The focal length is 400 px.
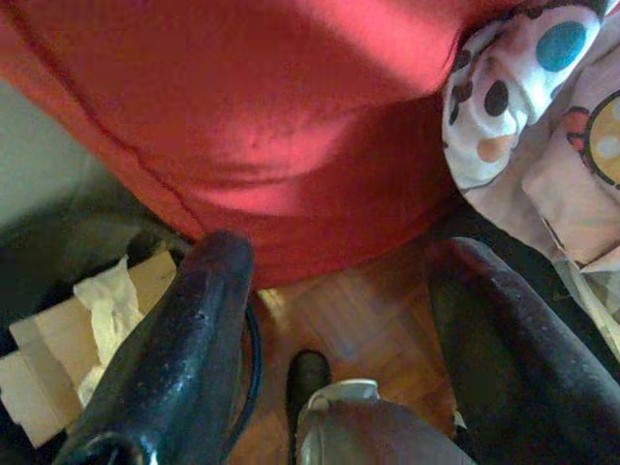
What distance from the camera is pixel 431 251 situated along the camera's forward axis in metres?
0.099

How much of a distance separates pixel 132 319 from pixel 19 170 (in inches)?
9.89

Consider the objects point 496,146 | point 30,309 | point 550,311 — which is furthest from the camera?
point 30,309

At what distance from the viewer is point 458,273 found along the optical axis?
0.275ft

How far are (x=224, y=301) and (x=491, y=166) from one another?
25.5cm

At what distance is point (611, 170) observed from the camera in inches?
10.63

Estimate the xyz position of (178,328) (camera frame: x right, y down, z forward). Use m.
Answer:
(-0.021, 0.015, 0.062)

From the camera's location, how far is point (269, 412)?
2.013 feet

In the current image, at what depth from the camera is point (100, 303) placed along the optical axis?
50.1 centimetres

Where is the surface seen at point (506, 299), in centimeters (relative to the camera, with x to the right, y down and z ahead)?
(3.5, 1.2, 6.9)

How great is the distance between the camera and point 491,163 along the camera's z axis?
0.272 metres

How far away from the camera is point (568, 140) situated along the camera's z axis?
0.928 feet

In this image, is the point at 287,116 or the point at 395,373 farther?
the point at 395,373

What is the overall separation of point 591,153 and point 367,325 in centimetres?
45.1

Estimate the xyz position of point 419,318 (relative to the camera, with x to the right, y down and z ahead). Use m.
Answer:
(0.188, 0.148, 0.666)

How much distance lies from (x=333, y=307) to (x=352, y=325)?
1.71 inches

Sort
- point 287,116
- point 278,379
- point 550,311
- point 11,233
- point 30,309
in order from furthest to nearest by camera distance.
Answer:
point 278,379, point 30,309, point 11,233, point 287,116, point 550,311

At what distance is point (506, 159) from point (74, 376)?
1.696 ft

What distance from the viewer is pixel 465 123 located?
0.881 ft

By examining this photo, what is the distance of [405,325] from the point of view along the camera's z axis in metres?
0.662

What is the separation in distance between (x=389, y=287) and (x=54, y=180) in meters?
0.512

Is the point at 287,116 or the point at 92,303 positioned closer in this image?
the point at 287,116
